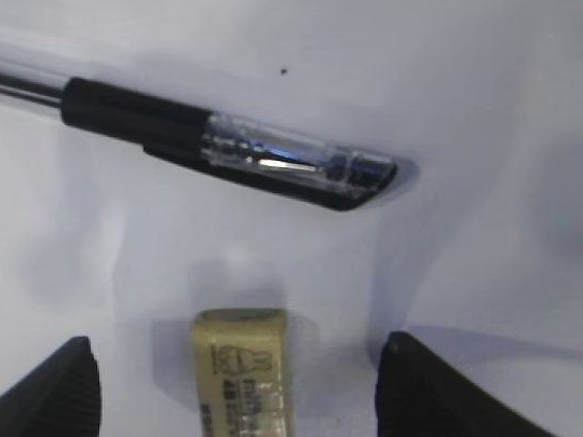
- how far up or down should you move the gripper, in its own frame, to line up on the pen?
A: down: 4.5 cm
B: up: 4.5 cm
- B
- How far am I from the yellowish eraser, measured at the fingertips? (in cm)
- 0.4 cm.
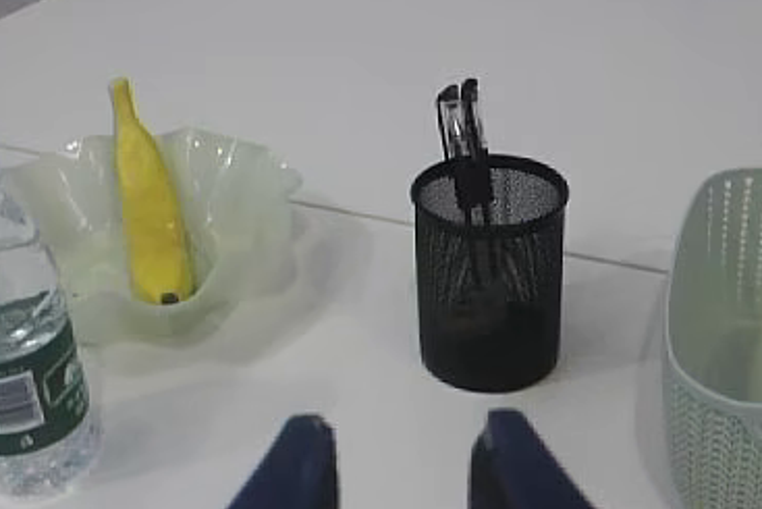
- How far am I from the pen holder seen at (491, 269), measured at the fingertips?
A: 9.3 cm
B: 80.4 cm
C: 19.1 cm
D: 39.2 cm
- D
